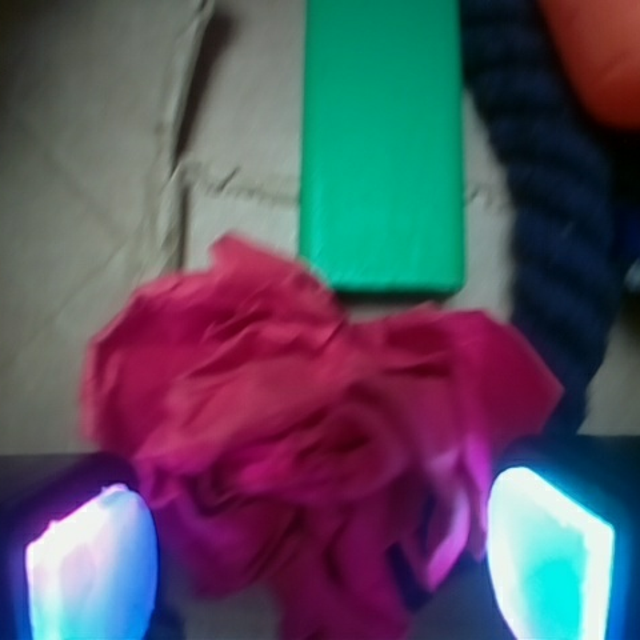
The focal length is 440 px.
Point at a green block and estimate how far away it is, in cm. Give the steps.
Location: (383, 148)
Edge pixels: (302, 147), (463, 147)
Span in pixels = 463 - 302 = 161 px
Real span: about 2.9 cm
Depth = focal length * real span / span in pixels = 440 * 2.9 / 161 = 7.9 cm
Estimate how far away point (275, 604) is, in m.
0.090
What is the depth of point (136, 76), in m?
0.096
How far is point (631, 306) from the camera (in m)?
0.088
